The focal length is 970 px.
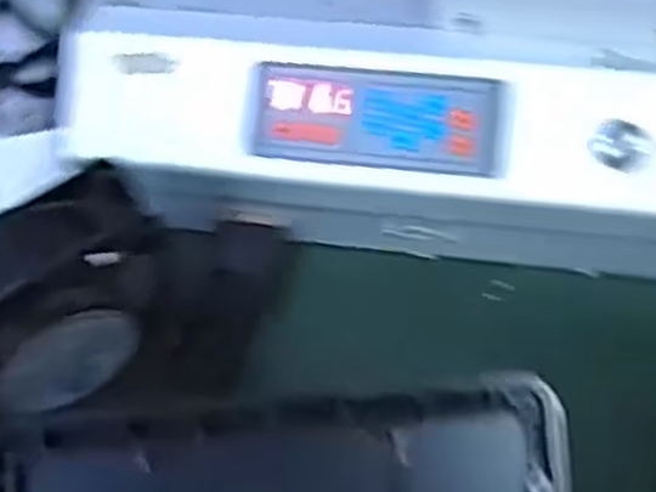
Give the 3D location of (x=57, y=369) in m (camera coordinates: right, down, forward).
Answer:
(-0.113, 0.051, 0.433)

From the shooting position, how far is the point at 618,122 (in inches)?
15.93

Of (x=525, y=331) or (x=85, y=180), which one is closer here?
(x=85, y=180)

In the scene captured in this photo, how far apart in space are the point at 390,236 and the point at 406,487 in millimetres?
285

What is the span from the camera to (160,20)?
455 mm

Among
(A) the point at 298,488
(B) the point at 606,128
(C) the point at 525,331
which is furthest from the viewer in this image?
(C) the point at 525,331

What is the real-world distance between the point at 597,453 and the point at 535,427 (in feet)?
0.749

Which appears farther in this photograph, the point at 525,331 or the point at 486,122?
the point at 525,331

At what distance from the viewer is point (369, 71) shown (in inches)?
16.91

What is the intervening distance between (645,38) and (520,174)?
0.079m

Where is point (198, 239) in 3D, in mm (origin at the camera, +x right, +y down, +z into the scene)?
(-63, -4, 489)

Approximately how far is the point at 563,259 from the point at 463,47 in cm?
12.6

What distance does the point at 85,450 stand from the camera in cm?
20.8

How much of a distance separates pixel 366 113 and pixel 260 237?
4.13 inches

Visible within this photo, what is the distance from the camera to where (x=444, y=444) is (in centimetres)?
20.7

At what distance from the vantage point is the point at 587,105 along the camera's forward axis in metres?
0.406

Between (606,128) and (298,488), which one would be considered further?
(606,128)

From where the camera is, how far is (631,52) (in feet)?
1.304

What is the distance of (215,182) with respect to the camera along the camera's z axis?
17.39 inches

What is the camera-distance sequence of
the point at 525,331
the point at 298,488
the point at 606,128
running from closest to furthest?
the point at 298,488
the point at 606,128
the point at 525,331

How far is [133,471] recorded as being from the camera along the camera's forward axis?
21.1 centimetres

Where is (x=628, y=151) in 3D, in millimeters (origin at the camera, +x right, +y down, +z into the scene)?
(129, -40, 406)

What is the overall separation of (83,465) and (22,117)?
0.395m
